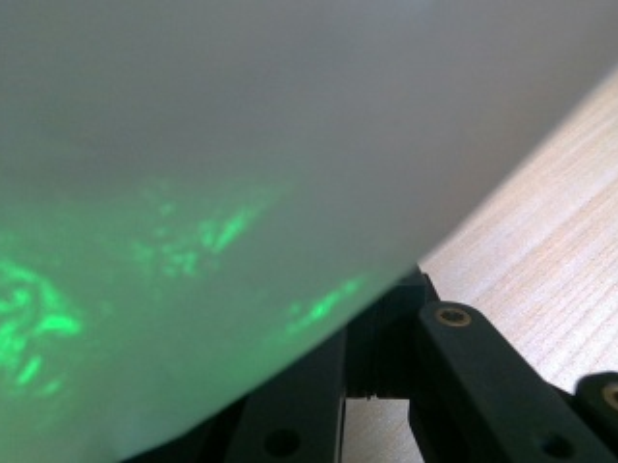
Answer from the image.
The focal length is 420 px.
Q: Not the pixel distance, the real one: how far is the surface at [427, 66] from the surface at [503, 163] (centimeters)?
A: Approximately 4.7 cm
Q: Estimate the distance from the camera to the surface at [427, 66]. Report lengths in centimeters.
A: Approximately 15.0 cm
Q: Estimate how far from the lens the surface at [209, 134] is. Report lengths in centimeters.
A: Approximately 13.0 cm
Q: The surface at [143, 132] to the surface at [53, 172], how far (centimeters)?
A: Approximately 2.8 cm
